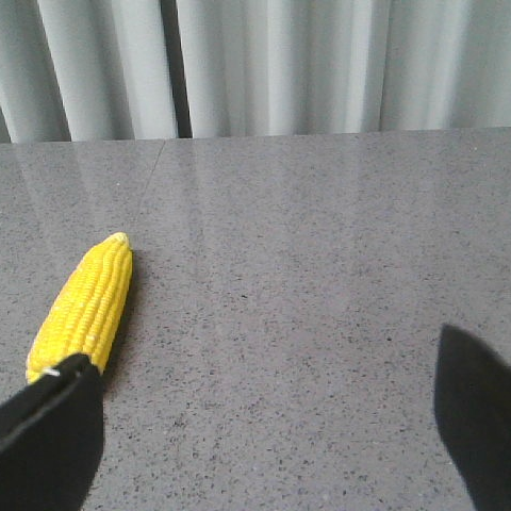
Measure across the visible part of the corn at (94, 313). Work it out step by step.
True size ≈ 4.9 cm
Opposite edges: (54, 300), (120, 322)
Size in pixels = √((120 − 54)² + (322 − 300)²) = 70 px
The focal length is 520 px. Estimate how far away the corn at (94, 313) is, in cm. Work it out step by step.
Depth = focal length × true size ÷ size in pixels = 520 × 4.9 ÷ 70 = 36.4 cm
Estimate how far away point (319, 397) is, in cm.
35.8
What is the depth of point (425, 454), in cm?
32.0
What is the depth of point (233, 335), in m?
0.410
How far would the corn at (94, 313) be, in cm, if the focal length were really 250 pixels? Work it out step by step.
Depth = focal length × true size ÷ size in pixels = 250 × 4.9 ÷ 70 = 17.5 cm
